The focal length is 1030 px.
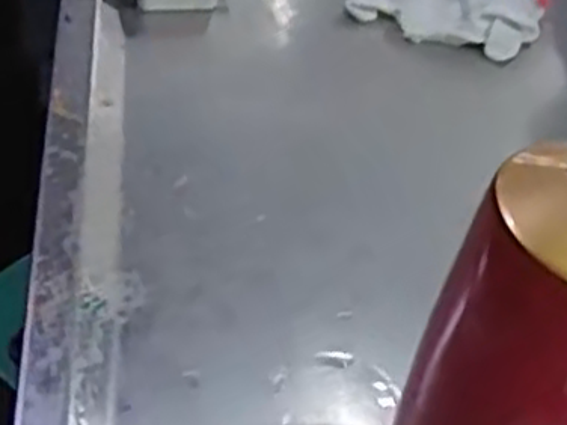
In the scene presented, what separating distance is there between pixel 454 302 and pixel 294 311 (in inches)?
5.45

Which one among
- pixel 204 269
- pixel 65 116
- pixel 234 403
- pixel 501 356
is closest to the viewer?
pixel 501 356

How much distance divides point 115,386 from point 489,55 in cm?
40.0

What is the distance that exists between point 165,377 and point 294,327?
0.07 m

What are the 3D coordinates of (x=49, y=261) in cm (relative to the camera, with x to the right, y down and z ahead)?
(-12.0, 2.5, 52.3)

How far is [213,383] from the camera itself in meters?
0.49

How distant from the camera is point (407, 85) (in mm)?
776

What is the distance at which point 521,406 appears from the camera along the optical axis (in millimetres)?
405

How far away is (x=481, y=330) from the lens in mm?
398

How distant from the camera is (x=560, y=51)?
0.77m

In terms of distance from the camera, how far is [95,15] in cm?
68.8

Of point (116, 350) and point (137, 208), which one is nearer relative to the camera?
point (116, 350)

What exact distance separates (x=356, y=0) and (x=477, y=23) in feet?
0.29

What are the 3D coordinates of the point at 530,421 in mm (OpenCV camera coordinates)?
(97, 82, 406)

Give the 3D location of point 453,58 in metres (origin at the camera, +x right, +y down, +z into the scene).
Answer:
(0.122, -0.111, 0.749)

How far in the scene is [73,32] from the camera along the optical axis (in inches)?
26.35

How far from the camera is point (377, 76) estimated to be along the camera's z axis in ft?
2.54

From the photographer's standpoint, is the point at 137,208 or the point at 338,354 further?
the point at 137,208

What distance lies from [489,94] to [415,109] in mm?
57

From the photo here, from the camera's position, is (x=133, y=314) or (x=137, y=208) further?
(x=137, y=208)

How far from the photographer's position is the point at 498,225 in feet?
1.23

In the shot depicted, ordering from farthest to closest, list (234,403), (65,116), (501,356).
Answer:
1. (65,116)
2. (234,403)
3. (501,356)

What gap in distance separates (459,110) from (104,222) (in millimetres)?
335
